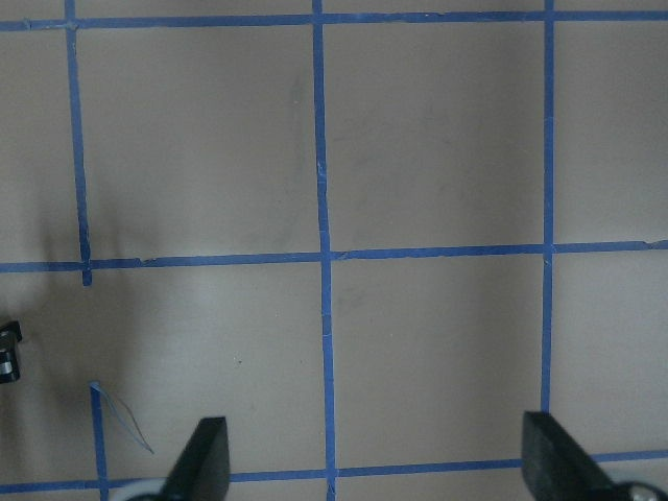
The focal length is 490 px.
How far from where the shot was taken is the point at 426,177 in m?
0.506

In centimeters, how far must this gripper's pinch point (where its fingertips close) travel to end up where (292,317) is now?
35.9

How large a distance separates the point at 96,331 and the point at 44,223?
0.400 feet

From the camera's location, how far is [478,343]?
52.7cm

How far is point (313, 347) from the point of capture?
51.9 cm

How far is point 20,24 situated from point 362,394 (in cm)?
51.1

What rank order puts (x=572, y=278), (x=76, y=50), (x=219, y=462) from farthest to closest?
(x=572, y=278)
(x=76, y=50)
(x=219, y=462)

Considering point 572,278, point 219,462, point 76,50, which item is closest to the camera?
point 219,462

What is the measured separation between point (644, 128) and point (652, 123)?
0.011 m

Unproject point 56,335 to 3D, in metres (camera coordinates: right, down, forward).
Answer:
(-0.292, 0.089, 0.506)

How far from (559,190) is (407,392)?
0.271 metres

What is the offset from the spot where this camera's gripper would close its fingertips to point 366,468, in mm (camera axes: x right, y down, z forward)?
(22, 182, 375)

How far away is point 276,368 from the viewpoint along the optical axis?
0.520 m

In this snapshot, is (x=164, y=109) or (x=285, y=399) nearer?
(x=164, y=109)

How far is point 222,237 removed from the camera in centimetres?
50.3

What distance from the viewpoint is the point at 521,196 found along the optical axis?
51.2 cm

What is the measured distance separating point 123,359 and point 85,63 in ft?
0.996

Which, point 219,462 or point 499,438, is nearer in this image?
point 219,462

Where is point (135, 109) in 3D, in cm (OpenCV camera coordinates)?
(-20.1, -14.2, 48.6)

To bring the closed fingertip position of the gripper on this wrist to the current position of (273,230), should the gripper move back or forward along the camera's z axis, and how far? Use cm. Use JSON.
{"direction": "forward", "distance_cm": 34.5}

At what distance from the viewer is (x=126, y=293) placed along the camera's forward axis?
1.655ft

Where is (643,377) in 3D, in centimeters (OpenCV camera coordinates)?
(34.3, 14.2, 53.9)

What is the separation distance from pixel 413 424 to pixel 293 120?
0.350 metres

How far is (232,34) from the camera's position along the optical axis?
1.585 ft

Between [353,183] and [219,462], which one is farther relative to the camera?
[353,183]

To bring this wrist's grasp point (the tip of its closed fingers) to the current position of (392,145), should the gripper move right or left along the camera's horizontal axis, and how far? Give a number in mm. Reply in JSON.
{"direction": "right", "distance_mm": 47}

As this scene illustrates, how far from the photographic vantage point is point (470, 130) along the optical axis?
50.3 cm
